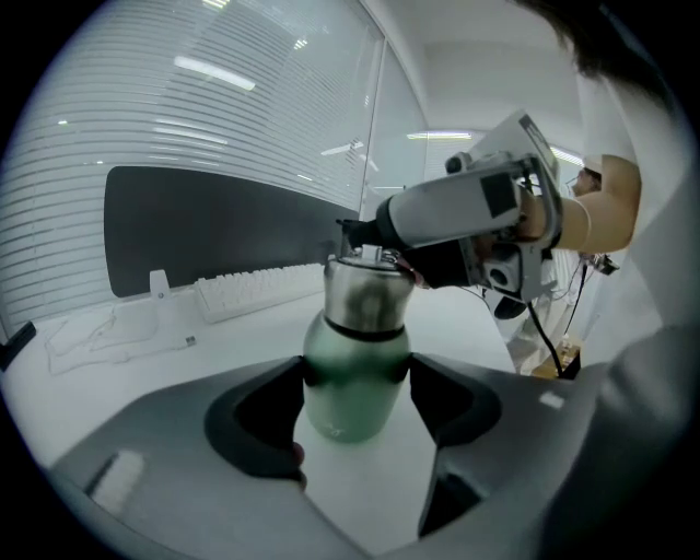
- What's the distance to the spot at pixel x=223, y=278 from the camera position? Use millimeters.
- approximately 293 mm
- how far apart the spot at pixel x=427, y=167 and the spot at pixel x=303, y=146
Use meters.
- approximately 1.783 m
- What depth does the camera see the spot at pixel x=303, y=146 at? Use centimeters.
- approximately 41.6 cm
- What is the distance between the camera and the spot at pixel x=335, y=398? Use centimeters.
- approximately 7.2 cm
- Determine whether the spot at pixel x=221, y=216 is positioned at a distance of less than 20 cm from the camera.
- no
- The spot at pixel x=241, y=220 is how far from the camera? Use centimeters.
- approximately 32.4 cm
